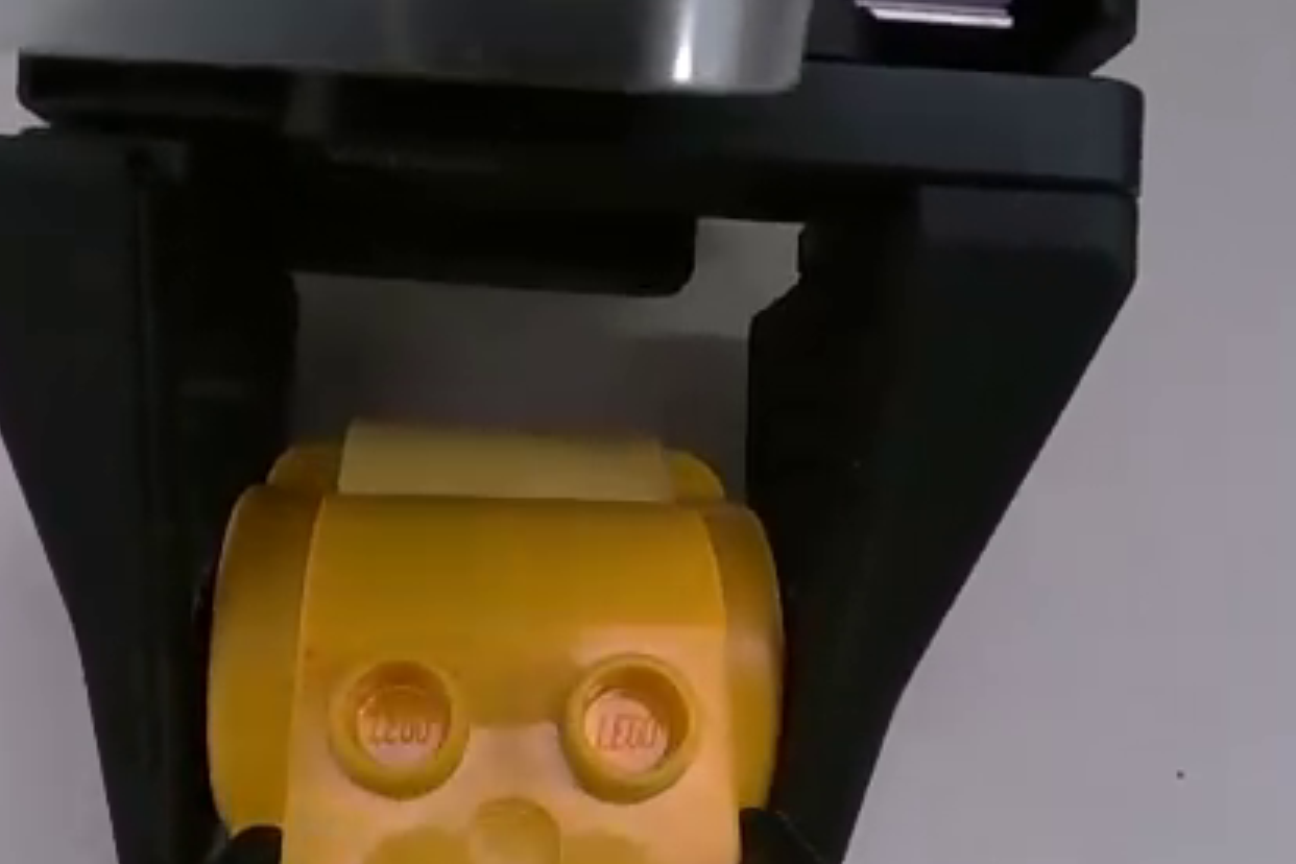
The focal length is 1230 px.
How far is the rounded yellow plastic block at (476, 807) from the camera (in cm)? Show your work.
Real span ≈ 3.9 cm
Opposite edges: (220, 807), (740, 807)
Span in the image = 740 - 220 = 520 px
Distance from the camera = focal length * real span / span in the image = 1230 * 3.9 / 520 = 9.2 cm
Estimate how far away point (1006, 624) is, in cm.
15.4
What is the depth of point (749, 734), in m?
0.098
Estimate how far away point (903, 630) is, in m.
0.101
